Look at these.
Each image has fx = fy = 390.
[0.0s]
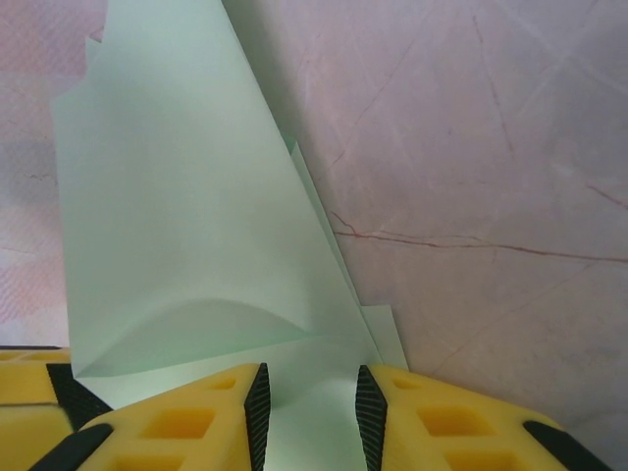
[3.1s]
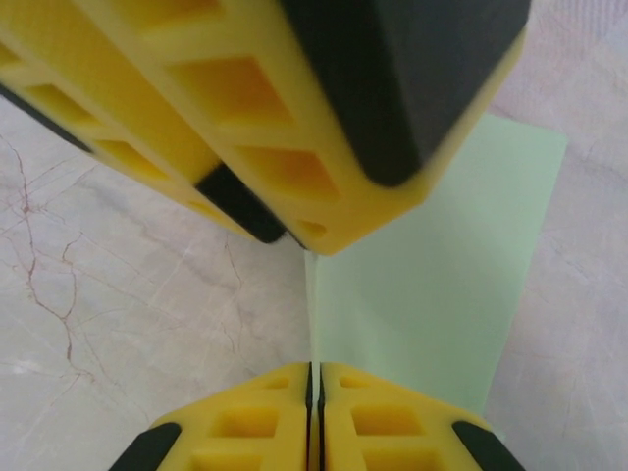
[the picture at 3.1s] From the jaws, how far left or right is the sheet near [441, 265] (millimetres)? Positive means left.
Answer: -48
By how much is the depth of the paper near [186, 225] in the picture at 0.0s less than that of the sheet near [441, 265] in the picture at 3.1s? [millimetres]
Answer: 27
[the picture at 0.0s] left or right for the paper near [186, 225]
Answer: left
